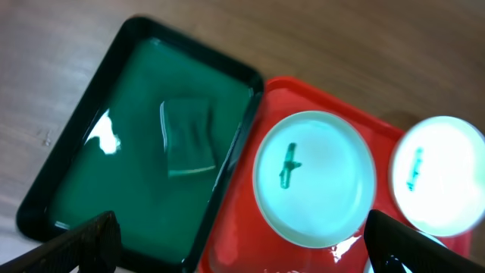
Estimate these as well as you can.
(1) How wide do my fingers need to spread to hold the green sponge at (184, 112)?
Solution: My estimate is 55mm.
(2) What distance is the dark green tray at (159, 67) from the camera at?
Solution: 322mm, roughly.
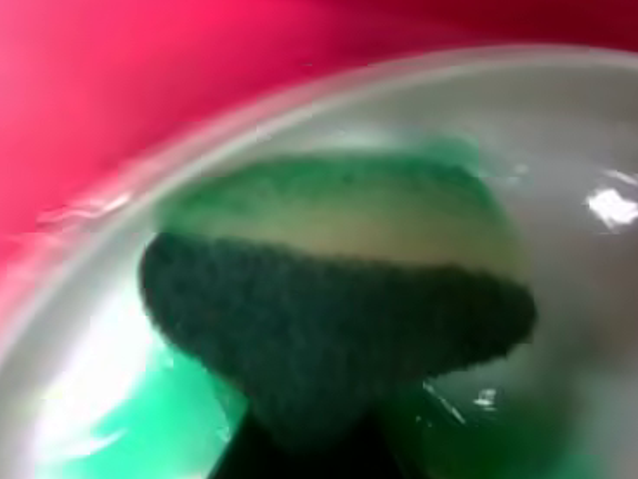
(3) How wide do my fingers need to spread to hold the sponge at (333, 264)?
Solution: My estimate is 55mm.
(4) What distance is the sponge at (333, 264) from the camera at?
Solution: 85mm, roughly.
